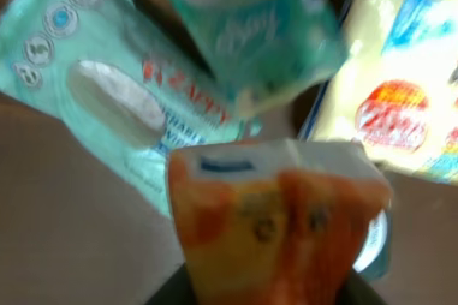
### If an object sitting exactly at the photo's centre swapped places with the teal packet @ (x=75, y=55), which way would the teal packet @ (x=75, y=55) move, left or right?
right

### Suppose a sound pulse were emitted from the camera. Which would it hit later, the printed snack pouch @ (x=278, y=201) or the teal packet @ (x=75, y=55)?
the teal packet

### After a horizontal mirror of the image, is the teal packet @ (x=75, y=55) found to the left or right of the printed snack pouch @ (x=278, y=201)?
right

